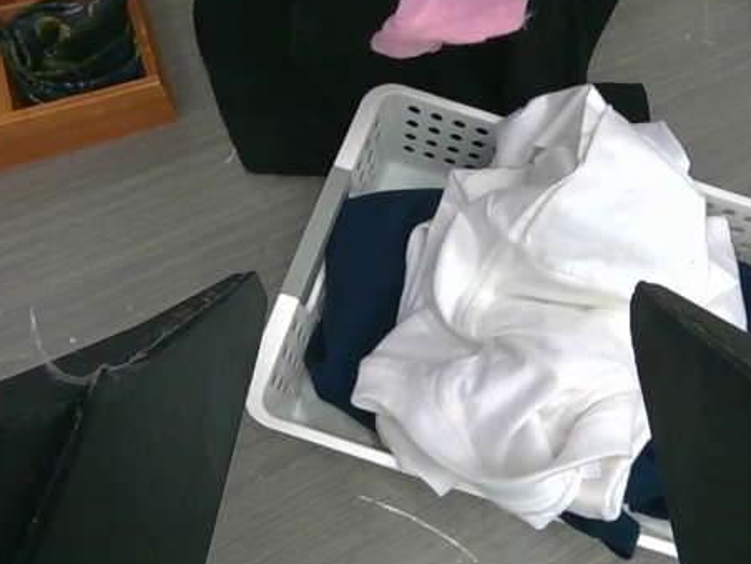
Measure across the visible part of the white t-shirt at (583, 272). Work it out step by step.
Actual span: about 21.8 cm
Endpoints: (437, 492), (674, 137)
Span in pixels = sqrt((674 - 437)^2 + (492 - 137)^2) = 427 px
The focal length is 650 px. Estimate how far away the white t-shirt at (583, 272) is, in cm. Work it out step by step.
Depth = focal length * actual span / span in pixels = 650 * 21.8 / 427 = 33.2 cm
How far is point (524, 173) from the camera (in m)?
0.356
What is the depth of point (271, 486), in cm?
38.1
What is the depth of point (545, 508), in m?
0.279
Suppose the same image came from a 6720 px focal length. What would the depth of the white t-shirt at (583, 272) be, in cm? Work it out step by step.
Depth = focal length * actual span / span in pixels = 6720 * 21.8 / 427 = 343.1 cm
